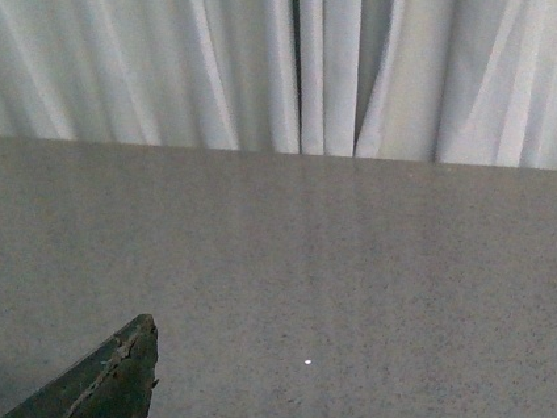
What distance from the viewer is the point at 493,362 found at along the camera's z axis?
36.9cm

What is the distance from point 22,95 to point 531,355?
72.8 centimetres

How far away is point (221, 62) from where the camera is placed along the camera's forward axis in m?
0.670

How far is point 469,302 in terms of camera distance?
425mm

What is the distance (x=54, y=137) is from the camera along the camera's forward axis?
0.797 meters

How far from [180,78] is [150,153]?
0.366 feet

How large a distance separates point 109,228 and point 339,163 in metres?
0.282

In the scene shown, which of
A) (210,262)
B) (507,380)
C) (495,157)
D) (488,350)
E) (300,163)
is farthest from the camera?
(300,163)

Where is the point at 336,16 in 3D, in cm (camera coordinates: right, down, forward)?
(6.4, -20.9, 56.5)

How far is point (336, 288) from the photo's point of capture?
0.457 meters

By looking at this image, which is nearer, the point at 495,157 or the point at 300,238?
the point at 300,238

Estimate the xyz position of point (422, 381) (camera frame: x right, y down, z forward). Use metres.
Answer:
(0.102, 0.123, 0.361)

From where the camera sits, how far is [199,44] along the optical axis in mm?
650

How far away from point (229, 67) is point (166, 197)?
18.6 centimetres

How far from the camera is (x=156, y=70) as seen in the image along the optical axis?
2.333 ft

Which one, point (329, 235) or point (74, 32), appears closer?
point (329, 235)

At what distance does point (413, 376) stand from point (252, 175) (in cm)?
35.6

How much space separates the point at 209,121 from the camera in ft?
2.345

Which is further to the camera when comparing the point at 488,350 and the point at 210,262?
the point at 210,262

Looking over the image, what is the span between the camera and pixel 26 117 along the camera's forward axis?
79.6 cm

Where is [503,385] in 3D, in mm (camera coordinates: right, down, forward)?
(158, 124, 351)

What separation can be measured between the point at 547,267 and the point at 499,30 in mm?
242

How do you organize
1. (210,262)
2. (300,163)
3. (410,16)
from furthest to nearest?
(300,163) → (410,16) → (210,262)
